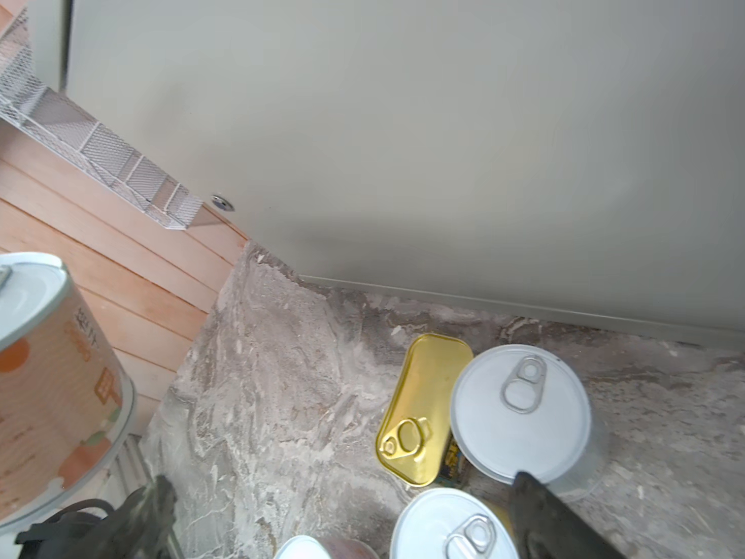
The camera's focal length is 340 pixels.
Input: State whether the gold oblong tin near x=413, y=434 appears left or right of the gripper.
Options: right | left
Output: right
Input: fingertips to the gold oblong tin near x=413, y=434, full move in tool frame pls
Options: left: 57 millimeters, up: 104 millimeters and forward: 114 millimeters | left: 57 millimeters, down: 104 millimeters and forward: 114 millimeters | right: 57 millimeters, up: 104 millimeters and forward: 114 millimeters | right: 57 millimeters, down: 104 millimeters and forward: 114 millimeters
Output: right: 57 millimeters, down: 104 millimeters and forward: 114 millimeters
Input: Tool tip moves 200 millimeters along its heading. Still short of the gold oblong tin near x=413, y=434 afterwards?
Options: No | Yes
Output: No
